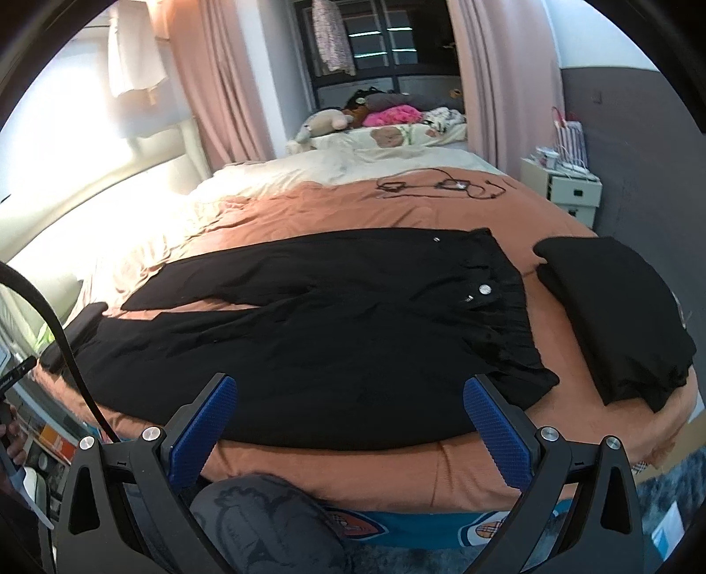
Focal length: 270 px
Q1. What's the distance from my viewpoint to the knee at pixel (264, 526)? Reply in plain English.
A1. The distance from the camera to the knee at pixel (264, 526) is 11.4 centimeters.

Q2. How far from the camera would you say the bed at pixel (396, 467) is? Reply in plain English.
A2. The z-distance from the camera to the bed at pixel (396, 467) is 15.8 centimeters.

Q3. Which sits further from the lens, point (251, 507) or point (177, 378)? Reply in plain English.
A3. As for point (177, 378) and point (251, 507), the farther away is point (177, 378).

Q4. So how far away from us is point (487, 300) in this picture? Reply in plain English.
A4. The camera is separated from point (487, 300) by 23.6 centimeters.

Q5. Compute the norm of the vector from the knee at pixel (264, 526) to point (177, 378). Reply in plain English.
A5. The 3D distance between the knee at pixel (264, 526) and point (177, 378) comes to 18.5 centimeters.

Q6. Of point (350, 483) and point (505, 364), which has the smaller depth? Reply in plain English.
A6. Comparing point (350, 483) and point (505, 364), the smaller distance from the camera belongs to point (350, 483).

